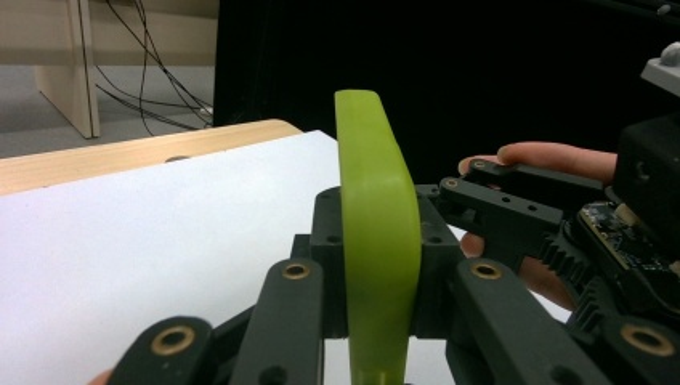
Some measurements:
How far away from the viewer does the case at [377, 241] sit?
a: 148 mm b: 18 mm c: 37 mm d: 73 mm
d
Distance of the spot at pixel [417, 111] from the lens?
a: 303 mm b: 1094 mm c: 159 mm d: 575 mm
b
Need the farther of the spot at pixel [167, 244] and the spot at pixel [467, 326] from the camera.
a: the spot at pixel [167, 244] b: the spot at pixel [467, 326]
a
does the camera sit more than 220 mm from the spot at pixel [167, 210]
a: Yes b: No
a
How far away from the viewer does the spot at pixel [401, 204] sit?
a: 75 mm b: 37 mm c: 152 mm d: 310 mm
a
